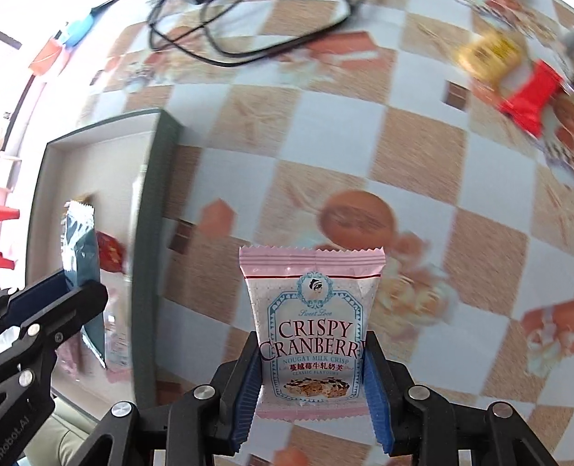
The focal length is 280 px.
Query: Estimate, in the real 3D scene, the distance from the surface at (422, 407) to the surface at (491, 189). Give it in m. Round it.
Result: 0.18 m
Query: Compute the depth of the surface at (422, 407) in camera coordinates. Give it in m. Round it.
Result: 0.06 m
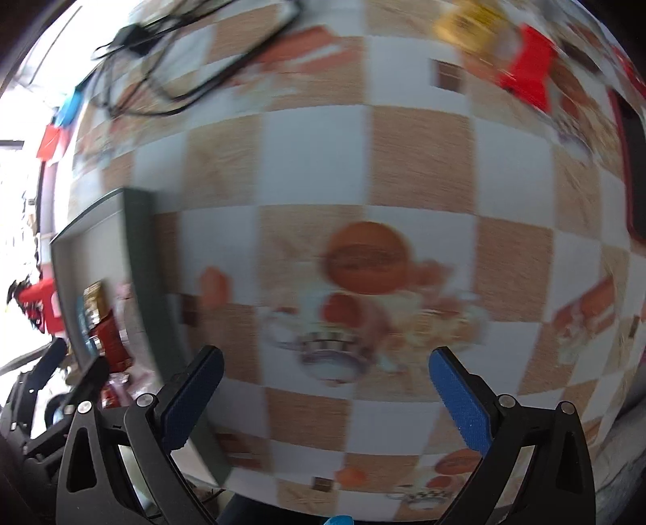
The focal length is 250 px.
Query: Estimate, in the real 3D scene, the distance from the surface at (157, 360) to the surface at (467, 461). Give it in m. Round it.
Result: 0.28 m
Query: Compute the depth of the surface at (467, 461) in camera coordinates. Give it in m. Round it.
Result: 0.15 m
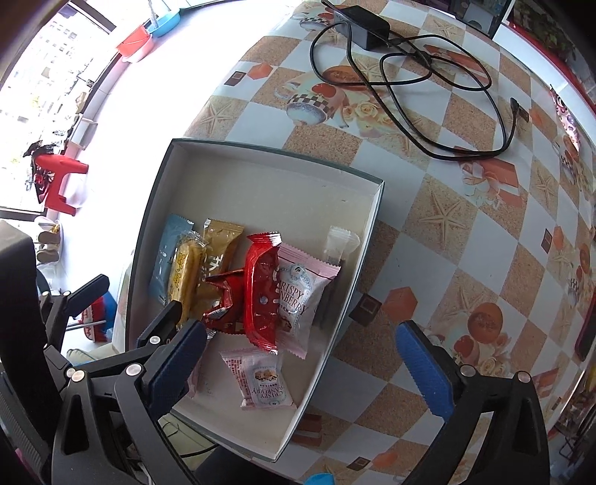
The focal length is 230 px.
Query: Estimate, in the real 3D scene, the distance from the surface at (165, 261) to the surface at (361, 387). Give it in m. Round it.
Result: 0.23 m
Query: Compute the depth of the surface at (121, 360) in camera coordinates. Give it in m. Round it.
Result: 0.06 m
